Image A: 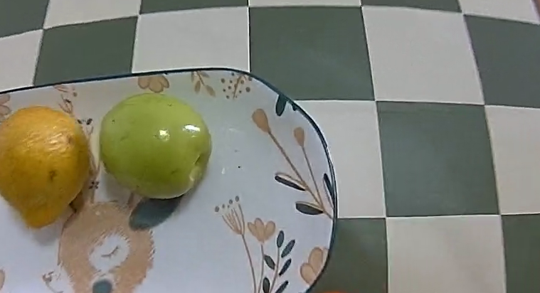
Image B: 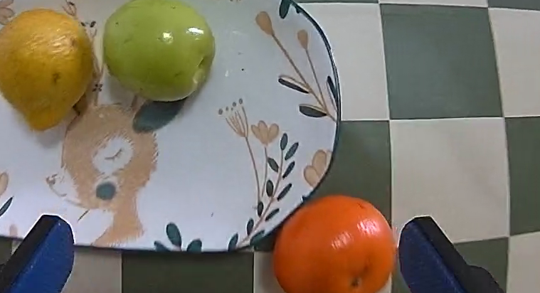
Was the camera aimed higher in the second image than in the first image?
no
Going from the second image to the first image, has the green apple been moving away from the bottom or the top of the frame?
the top
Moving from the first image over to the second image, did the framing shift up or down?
down
